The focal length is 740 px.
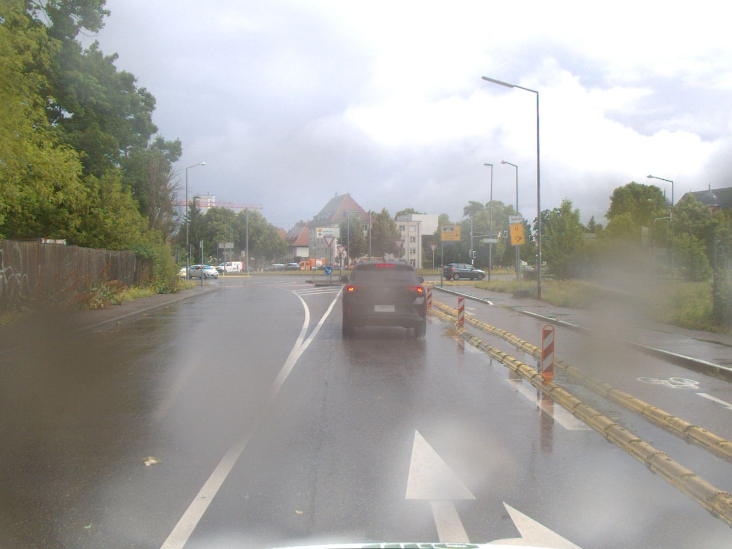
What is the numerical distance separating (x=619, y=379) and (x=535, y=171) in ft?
79.9

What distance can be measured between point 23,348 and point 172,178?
1414 inches

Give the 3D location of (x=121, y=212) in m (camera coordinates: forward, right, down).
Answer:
(40.62, -13.38, -3.24)

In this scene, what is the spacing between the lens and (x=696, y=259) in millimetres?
53444

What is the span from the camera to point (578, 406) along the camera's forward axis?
757cm

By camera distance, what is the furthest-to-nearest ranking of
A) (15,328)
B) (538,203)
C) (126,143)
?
(126,143)
(538,203)
(15,328)

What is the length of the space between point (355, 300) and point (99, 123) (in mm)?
35643

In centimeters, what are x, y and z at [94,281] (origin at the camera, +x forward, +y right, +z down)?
(2691, -981, 23)

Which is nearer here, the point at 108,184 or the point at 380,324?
the point at 380,324

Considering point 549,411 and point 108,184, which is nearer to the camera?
point 549,411

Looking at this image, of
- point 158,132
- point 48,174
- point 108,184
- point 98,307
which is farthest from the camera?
point 158,132

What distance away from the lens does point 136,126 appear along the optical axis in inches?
2044

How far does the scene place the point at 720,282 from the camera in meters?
16.9

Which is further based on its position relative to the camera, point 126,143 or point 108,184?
point 126,143

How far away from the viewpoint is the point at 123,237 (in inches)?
1588

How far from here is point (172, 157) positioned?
53.3 meters

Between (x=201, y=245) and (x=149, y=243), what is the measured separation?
15.1 metres

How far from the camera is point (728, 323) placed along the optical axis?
637 inches

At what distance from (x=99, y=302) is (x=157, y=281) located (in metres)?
13.8

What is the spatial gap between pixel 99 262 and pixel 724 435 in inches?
1025

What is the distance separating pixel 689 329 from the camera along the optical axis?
15984 mm

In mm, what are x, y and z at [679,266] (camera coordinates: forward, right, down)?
(54848, 23472, -532)

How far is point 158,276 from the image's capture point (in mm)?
39785
